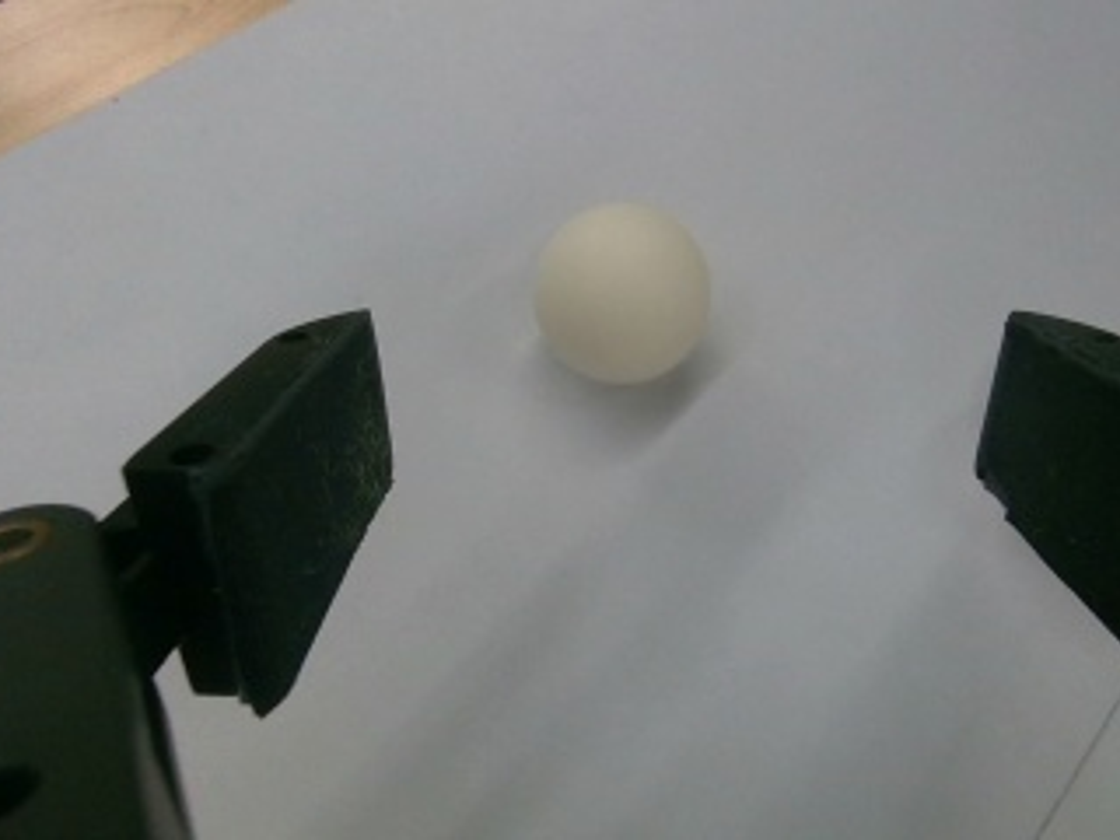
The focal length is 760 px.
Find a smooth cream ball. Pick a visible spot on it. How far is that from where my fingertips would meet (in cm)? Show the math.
Where the fingertips would meet: pixel (669, 387), depth: about 10.8 cm
Smooth cream ball: pixel (624, 271), depth: about 15.8 cm
Ahead = object depth - fingertip depth = 15.8 - 10.8 = 5.0 cm
Right of the fingertips: about -0.7 cm
Down from the fingertips: about -2.6 cm
Straight-line distance = sqrt(ahead^2 + right^2 + down^2) = sqrt(5.0^2 + (-0.7)^2 + (-2.6)^2) = 5.7 cm
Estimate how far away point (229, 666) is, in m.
0.073
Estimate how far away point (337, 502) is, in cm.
9.0
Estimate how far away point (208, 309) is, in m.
0.191
